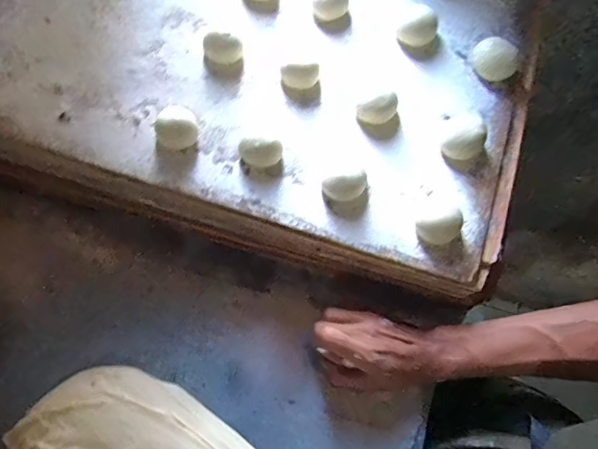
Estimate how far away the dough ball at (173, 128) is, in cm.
44.2
